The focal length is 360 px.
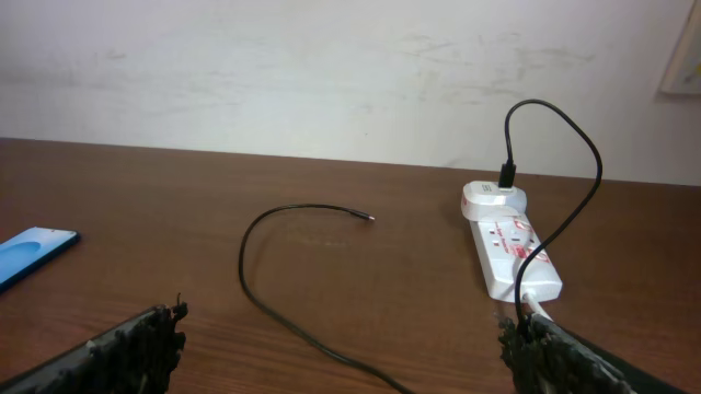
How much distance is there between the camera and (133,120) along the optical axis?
0.702 m

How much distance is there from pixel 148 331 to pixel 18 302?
15.47 inches

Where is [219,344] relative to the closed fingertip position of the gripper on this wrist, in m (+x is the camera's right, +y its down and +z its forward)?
(-0.109, 0.093, 0.209)

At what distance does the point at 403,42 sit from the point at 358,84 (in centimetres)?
9.6

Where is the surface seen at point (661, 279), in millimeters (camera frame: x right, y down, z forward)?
(329, 88, 369)

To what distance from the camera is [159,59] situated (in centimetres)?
63.1

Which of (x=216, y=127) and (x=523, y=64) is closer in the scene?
(x=523, y=64)

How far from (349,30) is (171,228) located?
391 mm

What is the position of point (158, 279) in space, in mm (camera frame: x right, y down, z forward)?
(-201, 89, 376)

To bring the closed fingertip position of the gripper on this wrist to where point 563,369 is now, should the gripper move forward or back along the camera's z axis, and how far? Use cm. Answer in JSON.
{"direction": "back", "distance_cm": 2.1}

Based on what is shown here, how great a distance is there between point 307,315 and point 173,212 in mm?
280

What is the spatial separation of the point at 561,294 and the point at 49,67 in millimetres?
921

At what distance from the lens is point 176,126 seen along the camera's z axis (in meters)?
0.690

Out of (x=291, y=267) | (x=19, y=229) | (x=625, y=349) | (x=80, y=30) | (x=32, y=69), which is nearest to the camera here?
(x=625, y=349)

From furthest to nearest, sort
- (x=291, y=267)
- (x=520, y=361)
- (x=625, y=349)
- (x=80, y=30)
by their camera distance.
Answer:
(x=80, y=30), (x=291, y=267), (x=625, y=349), (x=520, y=361)

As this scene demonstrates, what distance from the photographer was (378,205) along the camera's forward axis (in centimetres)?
51.2

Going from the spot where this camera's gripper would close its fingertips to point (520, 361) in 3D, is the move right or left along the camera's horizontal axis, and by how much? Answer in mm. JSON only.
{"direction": "right", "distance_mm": 45}

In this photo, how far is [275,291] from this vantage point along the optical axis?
1.180 ft

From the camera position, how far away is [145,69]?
645 mm

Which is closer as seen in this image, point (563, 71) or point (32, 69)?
point (563, 71)

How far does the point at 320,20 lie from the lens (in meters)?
0.552

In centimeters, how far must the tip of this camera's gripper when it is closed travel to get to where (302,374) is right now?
21.5

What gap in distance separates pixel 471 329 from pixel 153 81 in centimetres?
66.6

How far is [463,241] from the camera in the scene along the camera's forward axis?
434 millimetres

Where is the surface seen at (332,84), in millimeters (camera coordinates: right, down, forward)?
(-25, -186, 596)

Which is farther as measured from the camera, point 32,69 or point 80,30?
point 32,69

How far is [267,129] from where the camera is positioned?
65.6 cm
